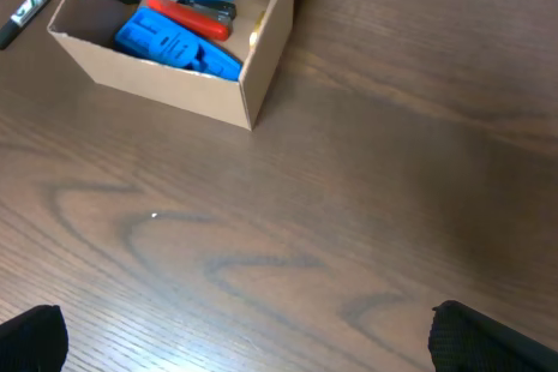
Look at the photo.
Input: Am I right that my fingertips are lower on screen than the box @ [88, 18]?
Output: yes
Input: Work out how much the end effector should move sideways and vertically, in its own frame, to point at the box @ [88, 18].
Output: left by 16.1 cm, then up by 6.6 cm
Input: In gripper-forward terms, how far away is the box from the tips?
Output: 35.7 cm
